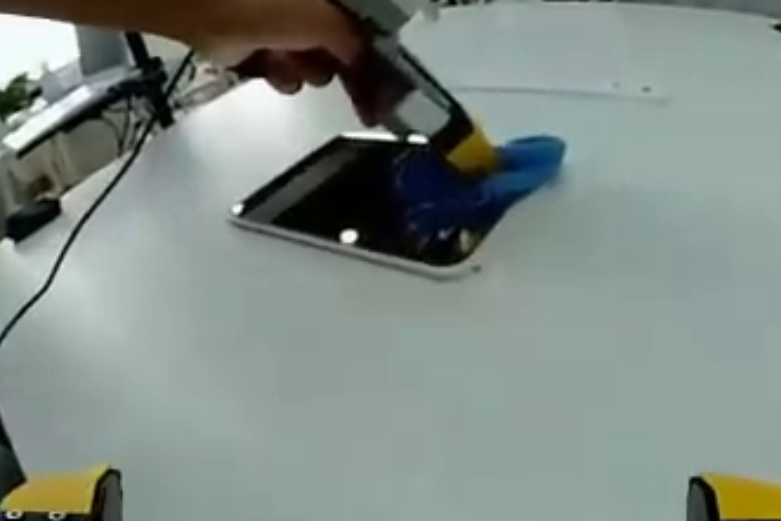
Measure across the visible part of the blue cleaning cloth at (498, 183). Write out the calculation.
Actual size ≈ 11.3 cm
Opposite edges: (404, 199), (558, 174)
Size in the image = sqrt((558 - 404)^2 + (199 - 174)^2) = 156 px
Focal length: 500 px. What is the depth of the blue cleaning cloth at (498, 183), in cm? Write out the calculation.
Depth = focal length * actual size / size in the image = 500 * 11.3 / 156 = 36.2 cm
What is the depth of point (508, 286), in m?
0.267
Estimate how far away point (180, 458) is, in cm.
21.9
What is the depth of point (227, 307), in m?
0.316
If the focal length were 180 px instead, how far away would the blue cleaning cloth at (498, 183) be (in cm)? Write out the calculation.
Depth = focal length * actual size / size in the image = 180 * 11.3 / 156 = 13.0 cm
